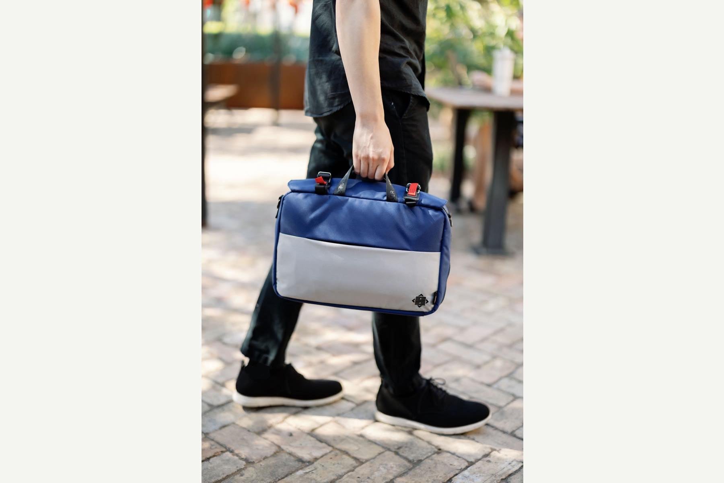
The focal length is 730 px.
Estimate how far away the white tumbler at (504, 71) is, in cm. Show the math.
Opposite edges: (504, 47), (501, 95)
Physical span ~ 28.4 cm
Span in pixels = sqrt((504 - 501)**2 + (95 - 47)**2) = 48 px
Depth = focal length * physical span / span in pixels = 730 * 28.4 / 48 = 431.9 cm
